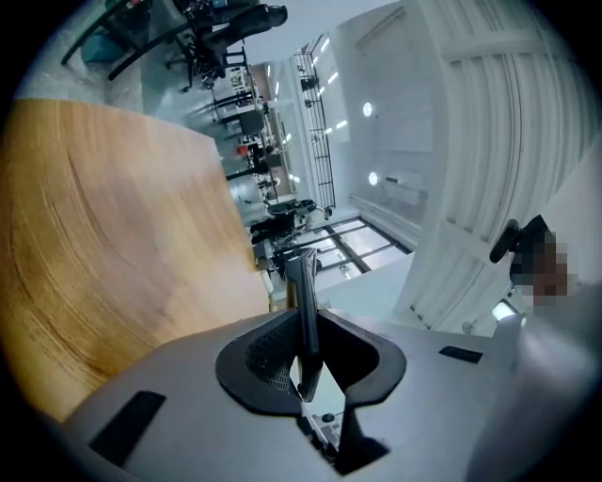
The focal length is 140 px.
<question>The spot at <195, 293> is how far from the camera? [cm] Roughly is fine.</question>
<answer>28 centimetres</answer>
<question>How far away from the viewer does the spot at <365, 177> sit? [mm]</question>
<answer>6341 millimetres</answer>
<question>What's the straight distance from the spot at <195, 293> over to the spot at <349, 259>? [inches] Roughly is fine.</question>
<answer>181 inches</answer>
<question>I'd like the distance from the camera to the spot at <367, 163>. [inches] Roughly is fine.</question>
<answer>234 inches</answer>
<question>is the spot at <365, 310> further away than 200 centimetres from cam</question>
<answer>Yes</answer>
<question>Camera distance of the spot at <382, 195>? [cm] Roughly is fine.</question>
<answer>569 centimetres</answer>
